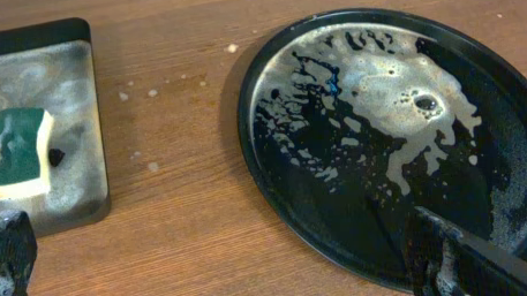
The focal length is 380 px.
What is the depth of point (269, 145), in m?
0.421
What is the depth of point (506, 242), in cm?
36.2
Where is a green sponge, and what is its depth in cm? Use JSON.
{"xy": [16, 179], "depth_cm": 36.7}
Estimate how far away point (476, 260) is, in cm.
6.9
